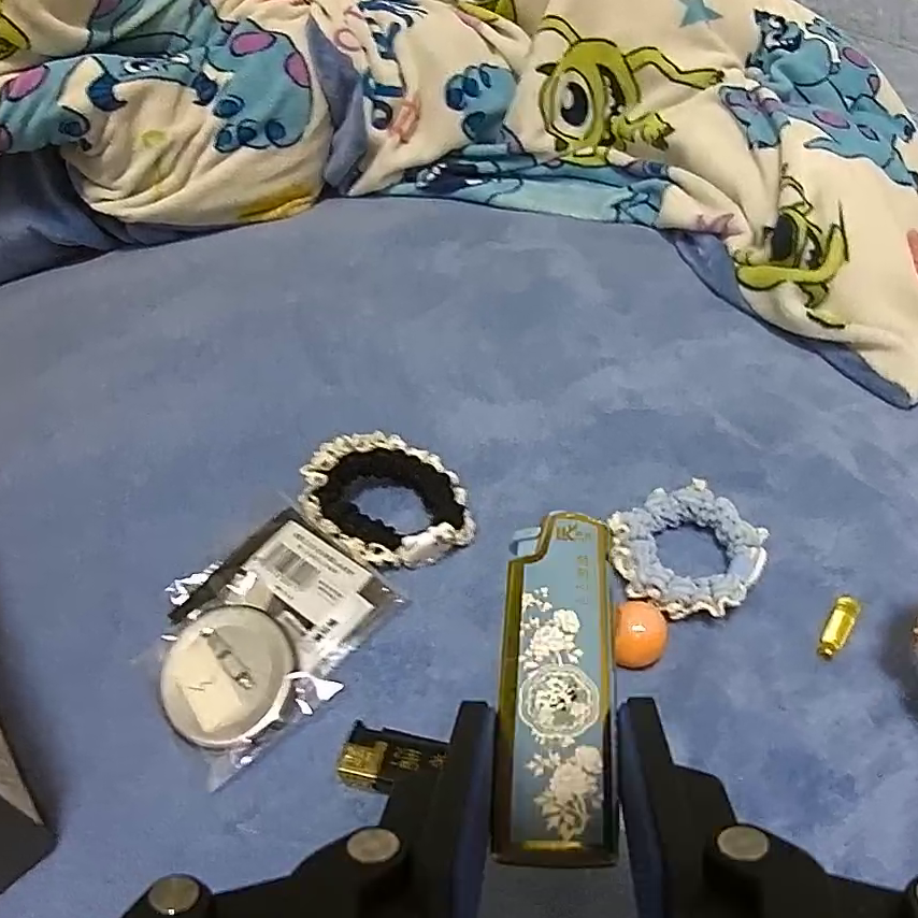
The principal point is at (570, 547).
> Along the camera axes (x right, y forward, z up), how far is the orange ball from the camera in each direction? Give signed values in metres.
(0.029, 0.231, -0.031)
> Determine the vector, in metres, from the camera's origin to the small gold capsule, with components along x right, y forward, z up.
(0.115, 0.254, -0.032)
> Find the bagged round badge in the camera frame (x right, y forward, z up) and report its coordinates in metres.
(-0.107, 0.214, -0.040)
